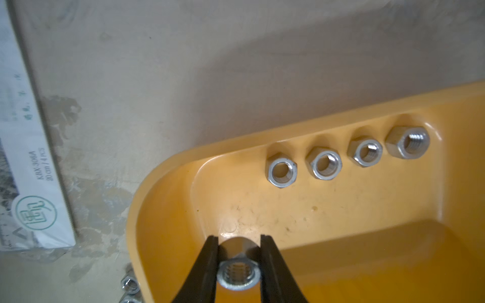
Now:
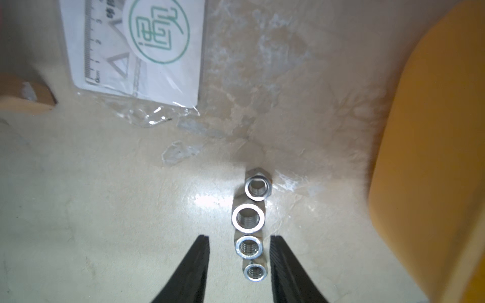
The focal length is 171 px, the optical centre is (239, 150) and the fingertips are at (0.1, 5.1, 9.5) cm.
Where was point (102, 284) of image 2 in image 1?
out of view
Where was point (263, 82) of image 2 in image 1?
[114, 218]
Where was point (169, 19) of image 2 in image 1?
[39, 207]
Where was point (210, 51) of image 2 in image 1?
[75, 209]
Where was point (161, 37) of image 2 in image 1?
[38, 216]
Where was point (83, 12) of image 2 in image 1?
out of view
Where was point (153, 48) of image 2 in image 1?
[35, 223]
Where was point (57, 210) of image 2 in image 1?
out of view
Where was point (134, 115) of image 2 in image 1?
[41, 257]
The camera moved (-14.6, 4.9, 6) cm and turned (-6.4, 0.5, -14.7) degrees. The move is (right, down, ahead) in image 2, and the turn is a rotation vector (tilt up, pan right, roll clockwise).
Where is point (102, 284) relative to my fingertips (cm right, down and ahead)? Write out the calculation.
Match in image 1: out of view, so can't triangulate
Depth by eye ≈ 16.6 cm
Right of the camera ≈ -13.4 cm
Down from the camera ≈ 12.3 cm
From the fingertips = (right, down, depth) − fingertips = (-13.4, 12.3, 16.6) − (0.1, 5.1, 9.5) = (-13.5, 7.2, 7.1) cm
Would the fingertips close on that exact spot? no
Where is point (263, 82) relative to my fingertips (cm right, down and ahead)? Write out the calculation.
Match in image 1: (114, 218)
Lens distortion: small
Corrected for the turn = (114, 218) rotated by (6.4, -0.5, 14.7) degrees = (105, 164)
Parallax in x = 105 − 263 = -158 px
Pixels from centre = 105 − 239 = -134 px
Depth = (focal length × move right − pixels from centre × move ahead) ÷ parallax = (171 × (-14.6) − (-134) × 6) ÷ (-158) = (-2496.6 − (-804)) ÷ (-158) = -1692.6 ÷ (-158) = 10.7 cm
Right of the camera ≈ 1.5 cm
Down from the camera ≈ -4.0 cm
From the fingertips = (right, down, depth) − fingertips = (1.5, -4.0, 10.7) − (0.1, 5.1, 9.5) = (1.4, -9.1, 1.2) cm
Would the fingertips close on that exact spot? no
